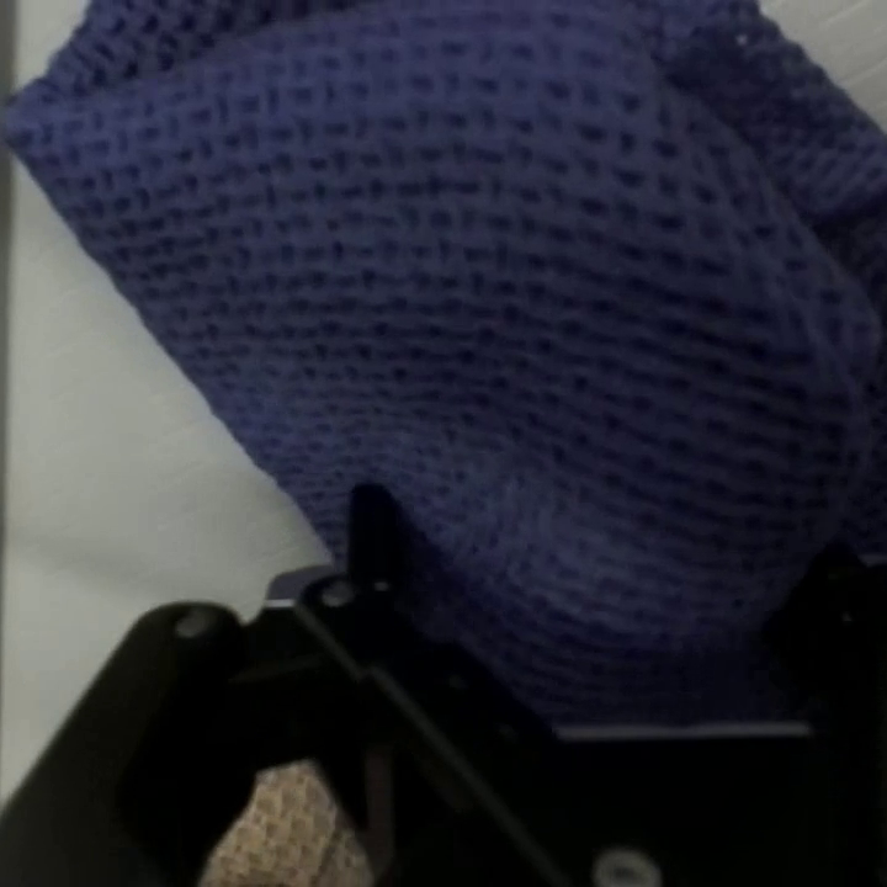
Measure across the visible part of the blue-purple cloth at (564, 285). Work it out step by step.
Actual span ~ 10.3 cm
Opposite edges: (300, 506), (822, 72)
Apparent span = sqrt((822 - 300)**2 + (506 - 72)**2) = 679 px
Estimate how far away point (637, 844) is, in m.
0.07
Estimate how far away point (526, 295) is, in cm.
11.9
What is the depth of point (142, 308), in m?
0.14
